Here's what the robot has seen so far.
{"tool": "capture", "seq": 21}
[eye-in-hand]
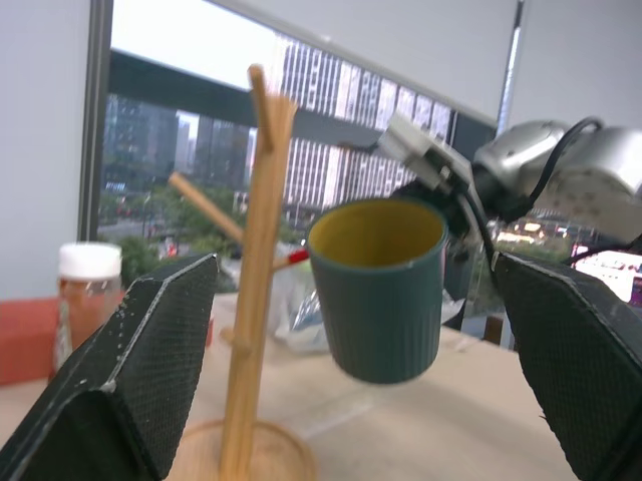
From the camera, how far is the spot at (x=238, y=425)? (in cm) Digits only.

28.0

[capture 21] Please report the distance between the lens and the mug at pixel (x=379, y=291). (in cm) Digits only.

20.0

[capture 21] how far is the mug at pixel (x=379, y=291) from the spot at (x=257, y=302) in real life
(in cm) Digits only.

9.6

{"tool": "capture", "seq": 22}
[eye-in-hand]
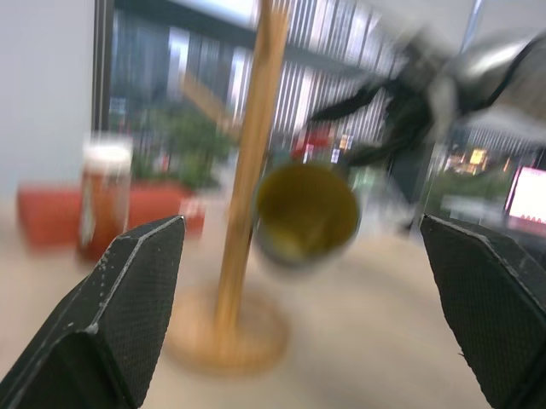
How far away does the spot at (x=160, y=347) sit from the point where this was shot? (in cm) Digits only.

8.2

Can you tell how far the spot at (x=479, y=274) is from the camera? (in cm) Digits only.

7.0

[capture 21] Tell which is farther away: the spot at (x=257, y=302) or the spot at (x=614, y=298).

spot at (x=257, y=302)

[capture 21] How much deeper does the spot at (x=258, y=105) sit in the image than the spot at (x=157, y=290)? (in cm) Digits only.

16.3

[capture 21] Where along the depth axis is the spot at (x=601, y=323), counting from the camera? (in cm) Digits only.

6.2

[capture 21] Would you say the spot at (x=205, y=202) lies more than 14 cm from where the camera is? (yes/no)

yes

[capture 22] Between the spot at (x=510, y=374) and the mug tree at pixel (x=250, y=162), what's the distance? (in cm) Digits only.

21.4

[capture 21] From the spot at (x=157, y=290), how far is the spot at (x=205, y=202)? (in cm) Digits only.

19.4

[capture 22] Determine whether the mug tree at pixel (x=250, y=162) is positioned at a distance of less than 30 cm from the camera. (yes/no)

yes

